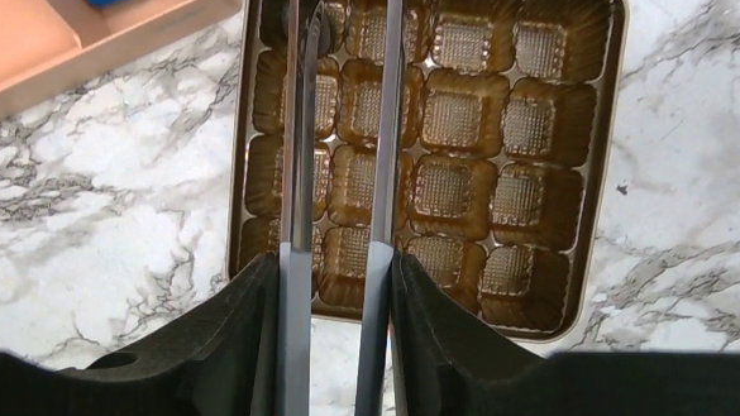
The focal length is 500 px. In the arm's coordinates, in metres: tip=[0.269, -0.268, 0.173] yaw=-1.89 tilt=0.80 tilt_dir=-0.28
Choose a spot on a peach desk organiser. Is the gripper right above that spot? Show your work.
Peach desk organiser: pixel (30, 41)
Spot straight below the gripper: (358, 215)
Gap right in the picture ≈ -0.186 m
Gap up in the picture ≈ 0.103 m
Picture right, in the arm's axes = (cos(yaw), sin(yaw)) = (cos(-1.89), sin(-1.89)) = (-0.314, -0.949)
Picture up, in the arm's axes = (-sin(yaw), cos(yaw)) = (0.949, -0.314)
Move = gap right × picture right + gap up × picture up = -0.186 × (-0.314, -0.949) + 0.103 × (0.949, -0.314) = (0.156, 0.144) m
New position = tip + move = (0.269, -0.268) + (0.156, 0.144) = (0.425, -0.124) m
Length of the move = √(0.156² + 0.144²) = 0.212 m
Lined up (within 0.02 m)? 0.212 ≥ 0.02, so no
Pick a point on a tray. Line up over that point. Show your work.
Tray: pixel (514, 47)
Spot straight below the gripper: (358, 215)
Gap right in the picture ≈ 0.091 m
Gap up in the picture ≈ 0.097 m
Picture right, in the arm's axes = (cos(yaw), sin(yaw)) = (cos(-1.89), sin(-1.89)) = (-0.314, -0.949)
Picture up, in the arm's axes = (-sin(yaw), cos(yaw)) = (0.949, -0.314)
Move = gap right × picture right + gap up × picture up = 0.091 × (-0.314, -0.949) + 0.097 × (0.949, -0.314) = (0.063, -0.117) m
New position = tip + move = (0.269, -0.268) + (0.063, -0.117) = (0.332, -0.385) m
Length of the move = √(0.063² + (-0.117)²) = 0.133 m
Lined up already (within 0.02 m)? 0.133 ≥ 0.02, so no
